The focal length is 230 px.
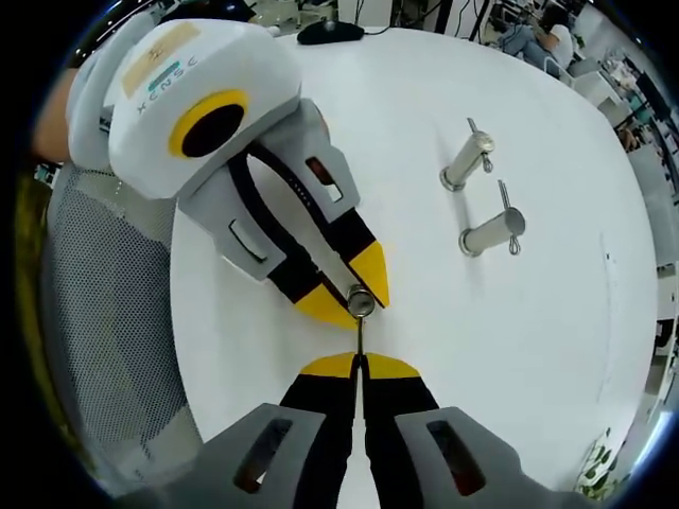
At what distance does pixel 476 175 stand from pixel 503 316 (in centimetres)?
13.9

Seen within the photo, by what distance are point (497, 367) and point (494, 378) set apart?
0.011 metres

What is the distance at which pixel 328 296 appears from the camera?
123mm

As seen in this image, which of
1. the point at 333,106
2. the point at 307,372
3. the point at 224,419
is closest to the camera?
the point at 307,372

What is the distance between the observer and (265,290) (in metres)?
0.172

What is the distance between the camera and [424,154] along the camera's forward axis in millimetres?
195

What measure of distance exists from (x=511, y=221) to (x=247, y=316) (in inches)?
8.19

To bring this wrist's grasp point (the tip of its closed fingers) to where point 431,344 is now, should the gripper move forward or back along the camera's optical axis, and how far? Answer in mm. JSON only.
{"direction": "forward", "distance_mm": 38}

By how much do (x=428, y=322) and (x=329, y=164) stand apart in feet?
0.447

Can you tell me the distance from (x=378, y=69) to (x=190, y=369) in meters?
0.416

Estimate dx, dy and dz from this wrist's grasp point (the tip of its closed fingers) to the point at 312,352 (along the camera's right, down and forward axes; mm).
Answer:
(-36, 13, 37)

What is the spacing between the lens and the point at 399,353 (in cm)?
16.2

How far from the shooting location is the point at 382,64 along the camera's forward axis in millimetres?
226

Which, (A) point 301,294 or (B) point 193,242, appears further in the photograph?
(B) point 193,242

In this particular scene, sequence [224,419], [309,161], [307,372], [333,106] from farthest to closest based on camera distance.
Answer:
[333,106] → [224,419] → [309,161] → [307,372]

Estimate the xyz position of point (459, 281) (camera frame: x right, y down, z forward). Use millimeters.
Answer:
(89, 21, 173)

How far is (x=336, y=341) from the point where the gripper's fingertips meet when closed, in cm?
4.3

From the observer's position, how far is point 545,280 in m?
0.172

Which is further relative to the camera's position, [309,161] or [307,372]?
[309,161]

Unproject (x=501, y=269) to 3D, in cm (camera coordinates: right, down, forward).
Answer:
(13.6, 1.2, 17.4)

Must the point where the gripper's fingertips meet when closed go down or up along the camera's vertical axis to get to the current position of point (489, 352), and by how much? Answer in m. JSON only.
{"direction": "down", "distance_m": 0.024}

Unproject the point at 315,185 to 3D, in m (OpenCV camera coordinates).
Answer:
(-0.019, -0.036, 0.107)

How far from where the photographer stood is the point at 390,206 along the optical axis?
0.185 m

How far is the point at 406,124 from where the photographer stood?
203mm

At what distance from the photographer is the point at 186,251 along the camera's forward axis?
0.586 ft

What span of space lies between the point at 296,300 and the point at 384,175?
0.438 feet

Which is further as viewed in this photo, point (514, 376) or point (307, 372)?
point (514, 376)
